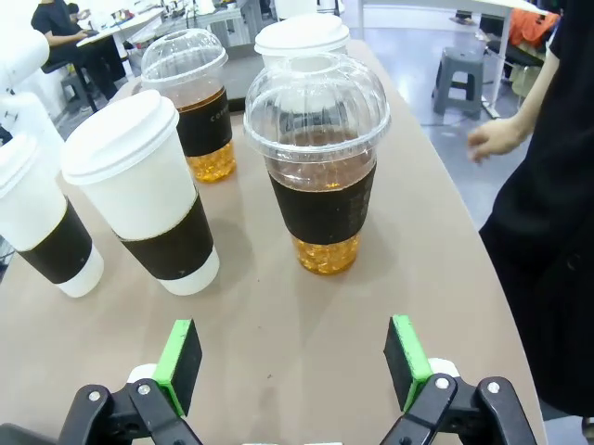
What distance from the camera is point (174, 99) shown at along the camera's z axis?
0.294 meters

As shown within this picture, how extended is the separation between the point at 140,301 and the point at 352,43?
68.4cm

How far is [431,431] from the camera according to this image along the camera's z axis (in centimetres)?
7.0

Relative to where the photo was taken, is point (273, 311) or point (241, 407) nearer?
point (241, 407)

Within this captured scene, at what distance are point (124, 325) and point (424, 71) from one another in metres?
2.956

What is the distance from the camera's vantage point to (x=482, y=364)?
22.0 centimetres

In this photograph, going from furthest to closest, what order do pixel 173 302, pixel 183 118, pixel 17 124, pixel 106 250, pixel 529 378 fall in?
pixel 17 124
pixel 106 250
pixel 183 118
pixel 173 302
pixel 529 378

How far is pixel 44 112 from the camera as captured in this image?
609 mm

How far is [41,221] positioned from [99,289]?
10.6 cm

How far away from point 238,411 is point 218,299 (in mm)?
101

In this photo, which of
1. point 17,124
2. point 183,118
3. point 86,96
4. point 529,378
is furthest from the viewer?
point 86,96

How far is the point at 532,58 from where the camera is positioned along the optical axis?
6.125 ft

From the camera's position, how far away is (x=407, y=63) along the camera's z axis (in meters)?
2.661

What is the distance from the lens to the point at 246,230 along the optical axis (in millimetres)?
339

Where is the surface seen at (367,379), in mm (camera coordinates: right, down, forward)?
(51, 109, 228)

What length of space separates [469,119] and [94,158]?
2.350 meters

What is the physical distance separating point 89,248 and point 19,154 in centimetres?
12.8

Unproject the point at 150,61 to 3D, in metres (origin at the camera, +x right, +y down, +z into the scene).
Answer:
(-0.142, -0.164, 0.275)

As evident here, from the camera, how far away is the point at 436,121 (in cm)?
200.1

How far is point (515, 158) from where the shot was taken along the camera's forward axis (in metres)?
1.692

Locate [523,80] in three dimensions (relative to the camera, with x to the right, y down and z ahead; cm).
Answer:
(176.4, -118.5, 202.1)

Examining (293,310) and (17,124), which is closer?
(293,310)

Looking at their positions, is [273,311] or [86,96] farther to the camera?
[86,96]
